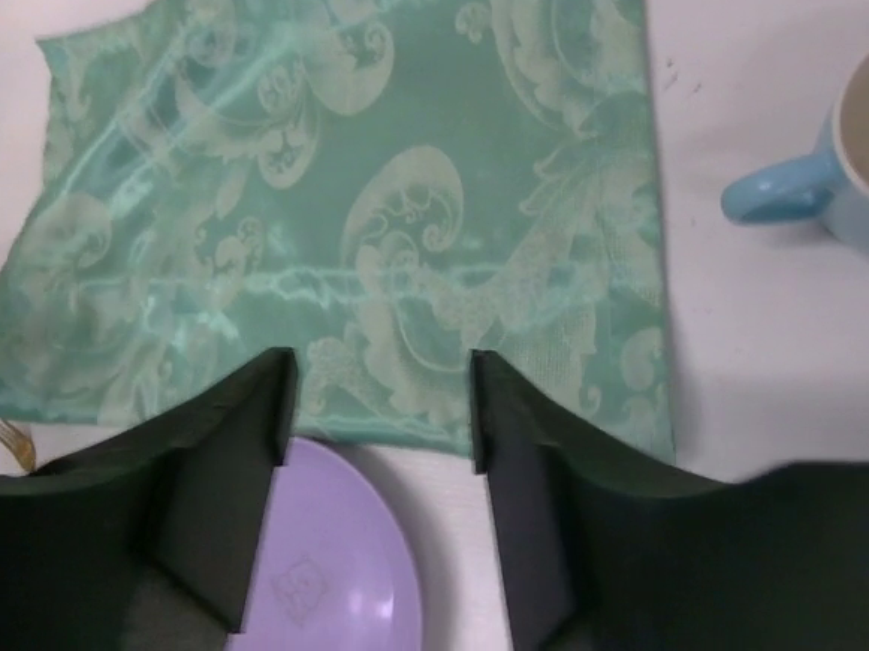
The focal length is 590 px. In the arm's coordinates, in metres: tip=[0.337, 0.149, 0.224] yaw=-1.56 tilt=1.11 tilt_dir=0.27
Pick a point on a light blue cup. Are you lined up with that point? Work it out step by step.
Light blue cup: at (820, 186)
Spot straight below the gripper: (565, 380)
Gap right in the image ≈ 0.115 m
Gap up in the image ≈ 0.067 m
Image right, in the arm's axes = (cos(yaw), sin(yaw)) = (cos(-1.56), sin(-1.56)) = (0.011, -1.000)
Image up, in the arm's axes = (-sin(yaw), cos(yaw)) = (1.000, 0.011)
Move = gap right · image right + gap up · image up = 0.115 · (0.011, -1.000) + 0.067 · (1.000, 0.011) = (0.068, -0.114) m
New position = tip + move = (0.337, 0.149) + (0.068, -0.114) = (0.405, 0.035) m
Length of the move = √(0.068² + (-0.114)²) = 0.133 m
Lined up (within 0.02 m)? 0.133 ≥ 0.02, so no
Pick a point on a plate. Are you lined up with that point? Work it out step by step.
Plate: at (335, 587)
Spot straight below the gripper: (565, 380)
Gap right in the image ≈ -0.148 m
Gap up in the image ≈ -0.130 m
Image right, in the arm's axes = (cos(yaw), sin(yaw)) = (cos(-1.56), sin(-1.56)) = (0.011, -1.000)
Image up, in the arm's axes = (-sin(yaw), cos(yaw)) = (1.000, 0.011)
Move = gap right · image right + gap up · image up = -0.148 · (0.011, -1.000) + (-0.130) · (1.000, 0.011) = (-0.132, 0.147) m
New position = tip + move = (0.337, 0.149) + (-0.132, 0.147) = (0.205, 0.296) m
Length of the move = √((-0.132)² + 0.147²) = 0.198 m
Lined up (within 0.02 m)? 0.198 ≥ 0.02, so no
